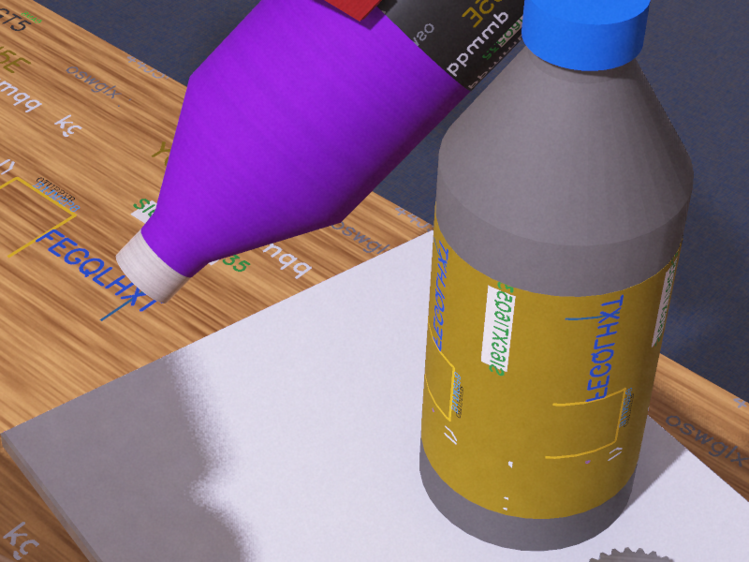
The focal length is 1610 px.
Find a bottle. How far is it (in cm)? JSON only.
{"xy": [550, 282], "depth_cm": 40.6}
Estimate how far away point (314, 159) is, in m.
0.636
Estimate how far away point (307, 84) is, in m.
0.627
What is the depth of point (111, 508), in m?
0.486
